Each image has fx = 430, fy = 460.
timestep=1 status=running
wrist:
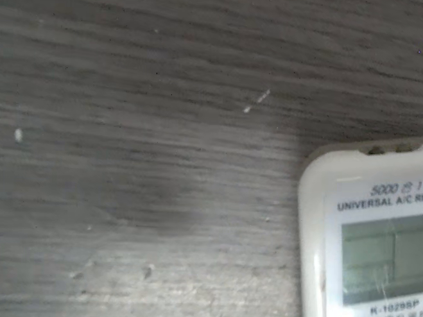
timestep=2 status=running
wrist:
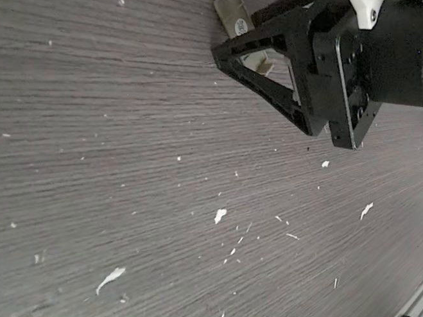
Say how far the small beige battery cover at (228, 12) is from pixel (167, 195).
Looks like 11.4 centimeters.
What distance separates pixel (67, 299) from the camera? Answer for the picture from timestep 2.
Depth: 22.9 centimeters.
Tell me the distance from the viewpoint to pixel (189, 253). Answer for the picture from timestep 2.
It's roughly 27.8 centimeters from the lens.
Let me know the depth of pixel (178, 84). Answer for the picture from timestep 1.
About 12.3 centimeters.
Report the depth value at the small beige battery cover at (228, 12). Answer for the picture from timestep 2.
Roughly 28.4 centimeters.
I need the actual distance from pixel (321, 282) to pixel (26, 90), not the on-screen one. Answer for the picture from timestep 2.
That's roughly 28.8 centimeters.
